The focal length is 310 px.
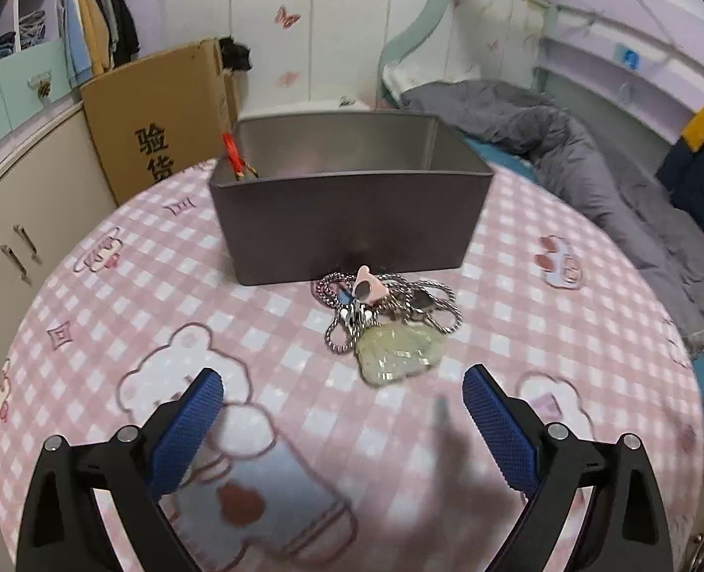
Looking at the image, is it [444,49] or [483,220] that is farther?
[444,49]

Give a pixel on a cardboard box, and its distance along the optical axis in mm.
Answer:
(158,122), 698 mm

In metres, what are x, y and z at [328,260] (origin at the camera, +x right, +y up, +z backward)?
(-0.013, 0.014, -0.166)

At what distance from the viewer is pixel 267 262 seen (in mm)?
160

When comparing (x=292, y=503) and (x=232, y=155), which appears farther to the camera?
(x=232, y=155)

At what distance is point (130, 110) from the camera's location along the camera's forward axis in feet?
2.047

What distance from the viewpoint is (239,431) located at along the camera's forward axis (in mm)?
118

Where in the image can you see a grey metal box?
(350,226)

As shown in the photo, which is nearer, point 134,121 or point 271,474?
point 271,474

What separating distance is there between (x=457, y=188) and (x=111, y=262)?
23.8 centimetres

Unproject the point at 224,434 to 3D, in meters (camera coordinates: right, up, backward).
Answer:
(-0.056, -0.066, -0.116)

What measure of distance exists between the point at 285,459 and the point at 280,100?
1675mm

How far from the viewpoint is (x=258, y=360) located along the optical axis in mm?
141

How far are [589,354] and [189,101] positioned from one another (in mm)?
1022

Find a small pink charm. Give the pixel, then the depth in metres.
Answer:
(368, 282), 0.157 metres

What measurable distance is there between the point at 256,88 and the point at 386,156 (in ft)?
4.903

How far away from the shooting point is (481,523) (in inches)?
3.62

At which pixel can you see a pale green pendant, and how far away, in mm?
(397,357), 143 mm

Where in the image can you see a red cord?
(231, 157)

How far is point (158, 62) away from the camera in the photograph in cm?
55.3

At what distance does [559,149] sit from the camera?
0.763m

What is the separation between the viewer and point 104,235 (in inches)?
7.80
